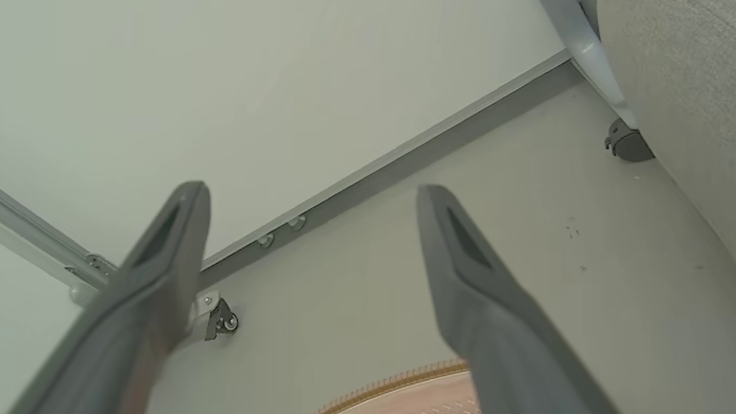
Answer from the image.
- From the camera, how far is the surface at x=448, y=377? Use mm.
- 498 millimetres
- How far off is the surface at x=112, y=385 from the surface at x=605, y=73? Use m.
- 0.75 metres
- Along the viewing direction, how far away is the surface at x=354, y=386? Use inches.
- 29 inches
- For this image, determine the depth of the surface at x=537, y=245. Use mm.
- 707 millimetres
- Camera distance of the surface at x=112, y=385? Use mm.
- 67 millimetres
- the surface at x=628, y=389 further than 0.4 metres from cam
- Yep
